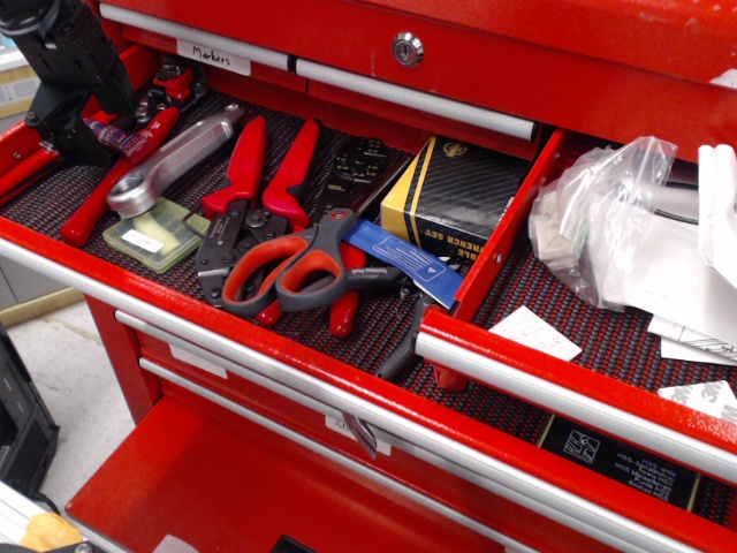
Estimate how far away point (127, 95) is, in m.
0.508
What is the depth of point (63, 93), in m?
0.445
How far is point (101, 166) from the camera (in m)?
0.488
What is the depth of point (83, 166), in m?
0.497
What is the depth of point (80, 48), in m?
0.423
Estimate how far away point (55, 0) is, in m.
0.423
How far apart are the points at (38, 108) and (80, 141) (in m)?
0.031
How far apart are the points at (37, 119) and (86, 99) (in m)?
0.050
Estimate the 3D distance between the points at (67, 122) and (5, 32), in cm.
6.2
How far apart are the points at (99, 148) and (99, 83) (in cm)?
5.2
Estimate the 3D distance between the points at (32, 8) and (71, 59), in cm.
3.4
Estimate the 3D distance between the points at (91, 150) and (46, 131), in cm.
3.3
